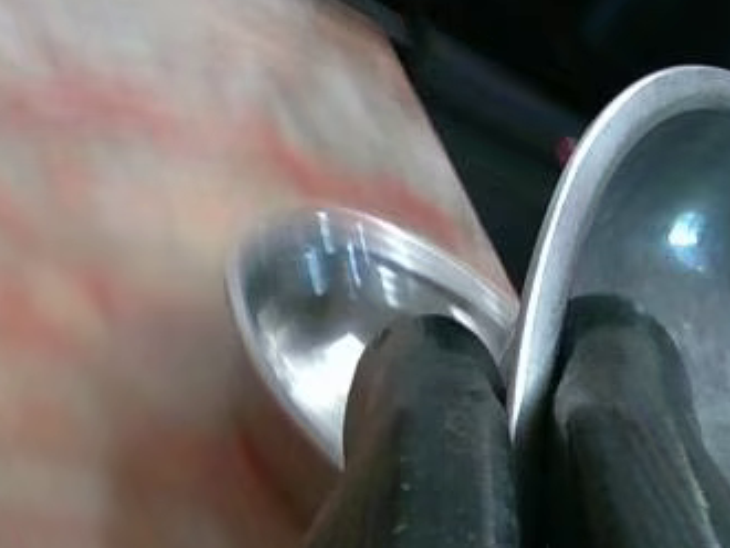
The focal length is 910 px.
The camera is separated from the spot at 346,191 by 0.495 m.
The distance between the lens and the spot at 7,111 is 0.370 m.
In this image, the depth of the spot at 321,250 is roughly 0.305 m.
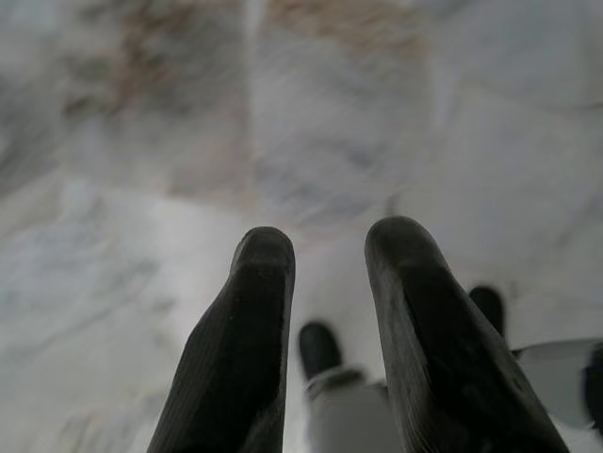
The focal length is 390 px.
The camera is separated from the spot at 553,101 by 0.831 m.
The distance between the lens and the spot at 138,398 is 0.615 m.
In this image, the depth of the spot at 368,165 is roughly 0.650 m.
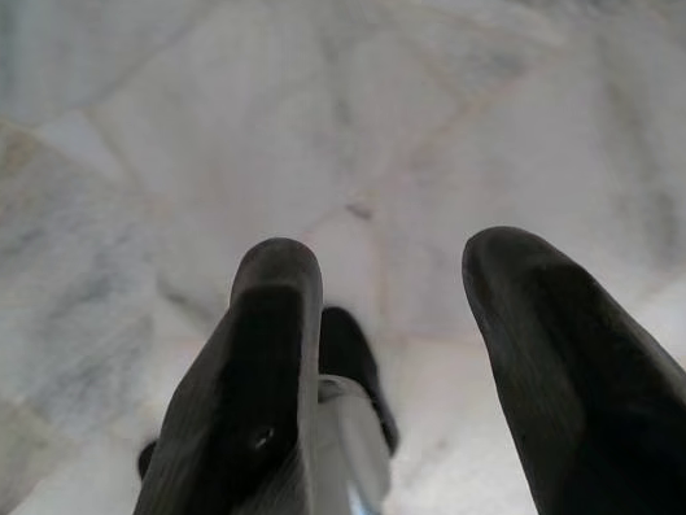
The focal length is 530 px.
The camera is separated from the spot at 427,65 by 0.652 m.
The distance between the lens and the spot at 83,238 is 0.676 m.
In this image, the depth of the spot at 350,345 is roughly 0.634 m.
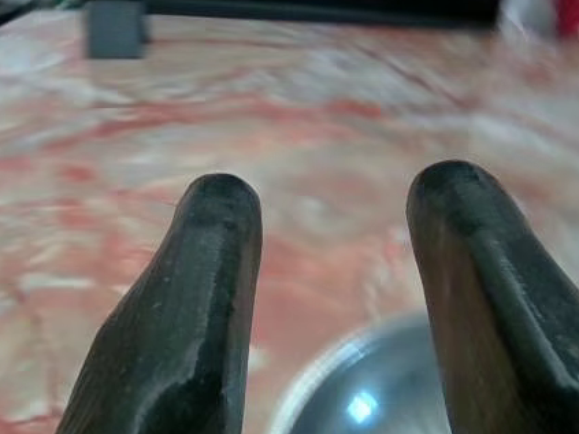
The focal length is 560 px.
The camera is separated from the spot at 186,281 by 0.068 m.
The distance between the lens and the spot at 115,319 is 0.067 m.
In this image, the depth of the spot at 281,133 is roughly 0.474 m.
